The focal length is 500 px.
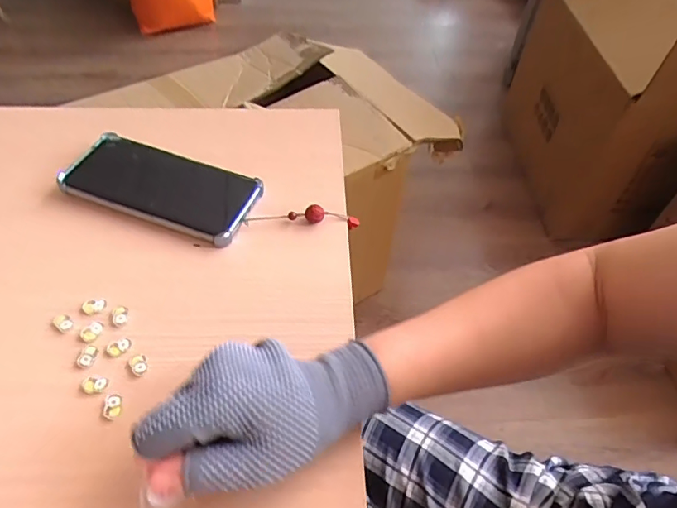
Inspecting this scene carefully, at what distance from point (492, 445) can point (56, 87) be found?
1855mm

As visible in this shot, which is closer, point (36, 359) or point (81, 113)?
point (36, 359)

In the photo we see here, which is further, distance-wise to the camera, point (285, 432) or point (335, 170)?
point (335, 170)

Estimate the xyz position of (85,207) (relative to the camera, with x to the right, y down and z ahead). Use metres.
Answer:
(-0.220, -0.041, 0.438)

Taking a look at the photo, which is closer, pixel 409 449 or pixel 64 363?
pixel 64 363

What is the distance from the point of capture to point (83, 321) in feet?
1.218

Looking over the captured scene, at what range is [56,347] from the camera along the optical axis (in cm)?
35.8

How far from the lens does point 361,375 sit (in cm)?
30.3

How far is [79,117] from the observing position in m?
0.526

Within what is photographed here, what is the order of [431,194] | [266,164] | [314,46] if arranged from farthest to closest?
[431,194]
[314,46]
[266,164]

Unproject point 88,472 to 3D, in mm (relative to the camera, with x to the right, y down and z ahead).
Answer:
(-154, 134, 309)

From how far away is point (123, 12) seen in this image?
234.5 cm

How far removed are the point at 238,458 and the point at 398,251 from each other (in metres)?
1.160

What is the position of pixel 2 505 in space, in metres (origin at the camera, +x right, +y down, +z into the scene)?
(-0.201, 0.150, 0.301)

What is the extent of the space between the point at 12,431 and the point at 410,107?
0.984 m

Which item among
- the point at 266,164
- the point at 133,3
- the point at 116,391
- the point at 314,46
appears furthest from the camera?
the point at 133,3

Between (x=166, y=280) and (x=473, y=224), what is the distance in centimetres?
119.4

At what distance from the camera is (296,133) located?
1.671 feet

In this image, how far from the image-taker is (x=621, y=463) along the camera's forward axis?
1038 mm

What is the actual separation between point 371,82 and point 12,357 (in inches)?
36.12

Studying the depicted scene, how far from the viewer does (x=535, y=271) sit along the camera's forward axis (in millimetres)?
367

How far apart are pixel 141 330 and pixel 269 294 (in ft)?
0.320

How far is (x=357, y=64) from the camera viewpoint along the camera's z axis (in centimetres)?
110.7
